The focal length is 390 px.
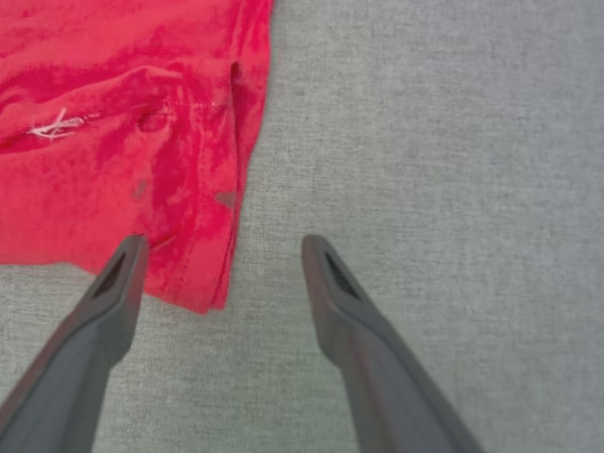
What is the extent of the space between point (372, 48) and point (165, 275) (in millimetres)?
128

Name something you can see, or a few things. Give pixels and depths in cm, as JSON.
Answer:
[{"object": "shirt", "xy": [225, 247], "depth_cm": 14.6}]

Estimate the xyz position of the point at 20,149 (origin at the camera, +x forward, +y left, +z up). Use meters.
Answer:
(0.133, 0.109, 0.030)

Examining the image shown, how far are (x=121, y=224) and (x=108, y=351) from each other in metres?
0.07

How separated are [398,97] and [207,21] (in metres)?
0.09

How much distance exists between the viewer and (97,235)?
0.13 meters

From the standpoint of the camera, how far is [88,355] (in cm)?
6.6

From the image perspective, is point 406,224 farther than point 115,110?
Yes

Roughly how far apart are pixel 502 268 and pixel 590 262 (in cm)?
3.8

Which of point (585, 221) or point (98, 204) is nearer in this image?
point (98, 204)

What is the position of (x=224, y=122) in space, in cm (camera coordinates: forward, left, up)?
(14.9, 3.0, 4.1)

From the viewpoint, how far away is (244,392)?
0.486 feet

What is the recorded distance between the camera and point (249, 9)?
16.1 centimetres

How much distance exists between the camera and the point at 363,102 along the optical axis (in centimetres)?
16.9

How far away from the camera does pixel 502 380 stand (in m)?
0.17

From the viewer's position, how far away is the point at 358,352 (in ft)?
0.26

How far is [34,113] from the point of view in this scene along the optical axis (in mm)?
134
